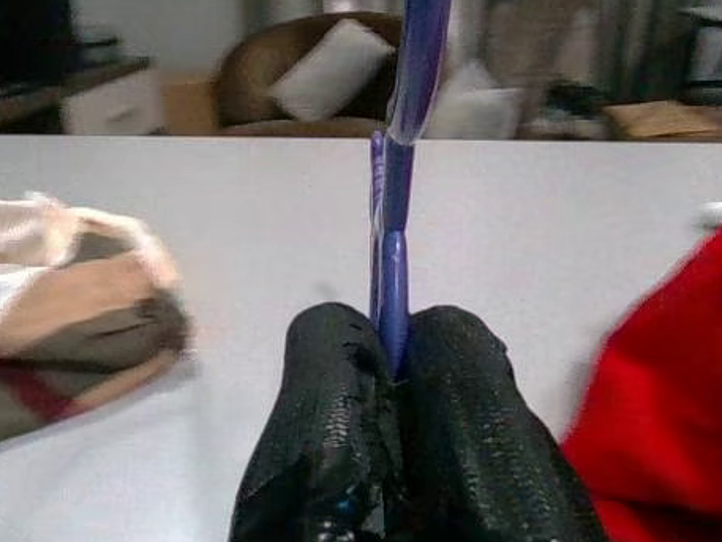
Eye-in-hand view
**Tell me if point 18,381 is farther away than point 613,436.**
Yes.

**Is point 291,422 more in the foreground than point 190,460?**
Yes.

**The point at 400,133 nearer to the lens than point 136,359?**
Yes.

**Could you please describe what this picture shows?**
Two black gripper fingers hold a thin bluish-purple plastic object above a white table, with a bundle of beige and brown fabric on the left, bright red fabric on the right, and a brown chair with a pale cushion in the background.

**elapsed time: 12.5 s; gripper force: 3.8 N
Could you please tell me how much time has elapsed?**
The elapsed time is 12.5 s.

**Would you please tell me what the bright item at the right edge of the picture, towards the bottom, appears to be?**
It appears to be a piece of red fabric.

